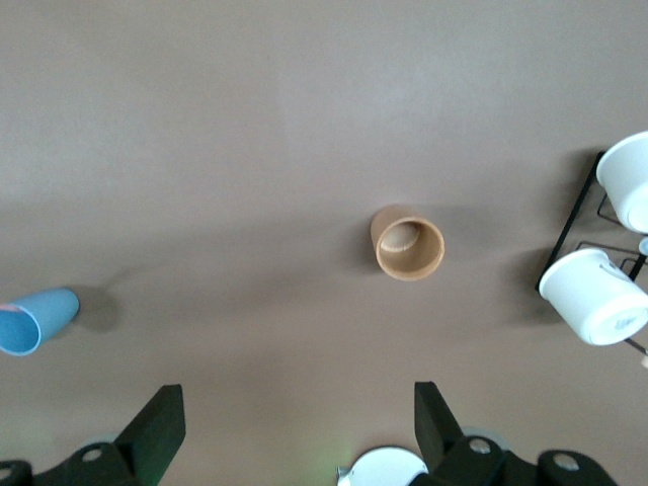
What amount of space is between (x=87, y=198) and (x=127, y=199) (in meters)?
0.063

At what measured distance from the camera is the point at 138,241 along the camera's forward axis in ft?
2.032

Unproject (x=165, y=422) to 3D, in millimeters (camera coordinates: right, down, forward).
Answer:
(-54, 60, 132)

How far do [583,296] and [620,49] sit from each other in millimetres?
347

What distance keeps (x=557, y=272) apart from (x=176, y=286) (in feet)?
1.833

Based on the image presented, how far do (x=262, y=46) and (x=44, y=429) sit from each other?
76.7cm

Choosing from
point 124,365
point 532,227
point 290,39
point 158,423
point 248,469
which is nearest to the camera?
point 158,423

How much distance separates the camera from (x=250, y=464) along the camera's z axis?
71.4 cm

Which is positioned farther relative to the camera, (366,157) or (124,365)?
(124,365)

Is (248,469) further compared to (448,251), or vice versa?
(248,469)

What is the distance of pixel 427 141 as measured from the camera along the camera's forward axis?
56.9 cm

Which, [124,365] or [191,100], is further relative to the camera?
[124,365]

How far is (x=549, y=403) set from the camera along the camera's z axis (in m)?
0.663

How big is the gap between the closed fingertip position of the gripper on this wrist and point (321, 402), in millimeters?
557

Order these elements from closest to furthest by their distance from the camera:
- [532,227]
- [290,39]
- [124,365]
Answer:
[290,39] < [532,227] < [124,365]

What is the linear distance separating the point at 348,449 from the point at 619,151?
61.8 centimetres

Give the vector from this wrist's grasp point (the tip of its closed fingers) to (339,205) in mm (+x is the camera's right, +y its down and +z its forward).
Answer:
(31, -120, 432)

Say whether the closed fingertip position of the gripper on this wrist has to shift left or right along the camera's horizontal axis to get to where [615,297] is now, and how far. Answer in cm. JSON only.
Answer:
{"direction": "right", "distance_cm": 34.2}

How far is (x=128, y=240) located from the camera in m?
0.619

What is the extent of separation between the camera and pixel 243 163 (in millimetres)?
585

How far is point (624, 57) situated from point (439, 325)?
0.460m

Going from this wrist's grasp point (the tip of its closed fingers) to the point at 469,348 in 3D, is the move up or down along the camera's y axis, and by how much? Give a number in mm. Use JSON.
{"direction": "down", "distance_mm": 112}

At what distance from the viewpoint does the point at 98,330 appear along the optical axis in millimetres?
659

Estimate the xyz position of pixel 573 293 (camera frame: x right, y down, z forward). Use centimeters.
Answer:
(30.4, 6.0, 47.8)

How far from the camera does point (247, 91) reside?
22.08 inches

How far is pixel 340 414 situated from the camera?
0.682 meters

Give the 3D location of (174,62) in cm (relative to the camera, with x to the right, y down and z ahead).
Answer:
(-21.6, -26.0, 55.4)
